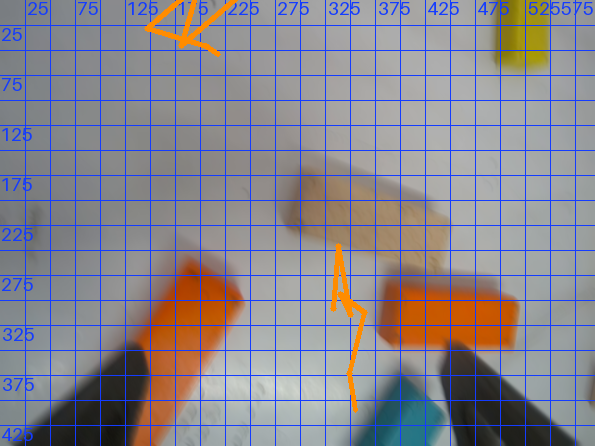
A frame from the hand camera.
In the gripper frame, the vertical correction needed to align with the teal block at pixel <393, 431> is 9.1 cm down.
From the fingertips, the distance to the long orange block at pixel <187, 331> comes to 5.6 cm.
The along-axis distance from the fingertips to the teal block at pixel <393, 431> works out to 2.9 cm.
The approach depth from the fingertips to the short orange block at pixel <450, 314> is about 6.2 cm.
